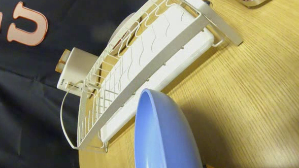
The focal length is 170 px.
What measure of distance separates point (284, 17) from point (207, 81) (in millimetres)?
166

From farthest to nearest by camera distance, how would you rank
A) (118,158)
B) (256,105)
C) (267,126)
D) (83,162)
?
(83,162) > (118,158) > (256,105) > (267,126)

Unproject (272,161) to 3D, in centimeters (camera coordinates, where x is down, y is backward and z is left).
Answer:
(8.7, -11.3, -11.8)

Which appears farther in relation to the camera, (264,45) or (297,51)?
(264,45)

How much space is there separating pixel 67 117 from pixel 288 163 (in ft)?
3.442

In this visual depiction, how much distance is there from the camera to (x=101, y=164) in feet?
1.337

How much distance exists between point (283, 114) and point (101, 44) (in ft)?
2.948

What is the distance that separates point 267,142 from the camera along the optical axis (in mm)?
127

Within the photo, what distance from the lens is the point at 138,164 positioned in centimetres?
22.8

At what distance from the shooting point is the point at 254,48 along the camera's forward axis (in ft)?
0.622

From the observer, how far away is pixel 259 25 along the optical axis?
0.195 m

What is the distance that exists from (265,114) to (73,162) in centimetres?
104.6

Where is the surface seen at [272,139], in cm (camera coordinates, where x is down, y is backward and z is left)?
(6.3, -12.5, -12.1)

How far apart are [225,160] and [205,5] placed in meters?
0.198

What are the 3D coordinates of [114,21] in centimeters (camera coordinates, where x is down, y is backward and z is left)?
(-35.6, -77.0, 18.7)

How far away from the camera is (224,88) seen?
20.2 centimetres

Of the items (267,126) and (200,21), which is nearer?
(267,126)

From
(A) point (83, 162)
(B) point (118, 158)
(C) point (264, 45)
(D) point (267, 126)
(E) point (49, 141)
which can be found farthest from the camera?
(E) point (49, 141)

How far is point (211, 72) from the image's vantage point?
0.231 m

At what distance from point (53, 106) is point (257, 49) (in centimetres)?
104.5

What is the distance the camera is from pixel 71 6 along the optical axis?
66.3 centimetres

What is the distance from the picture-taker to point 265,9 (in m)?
0.195

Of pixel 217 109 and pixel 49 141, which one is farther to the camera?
pixel 49 141
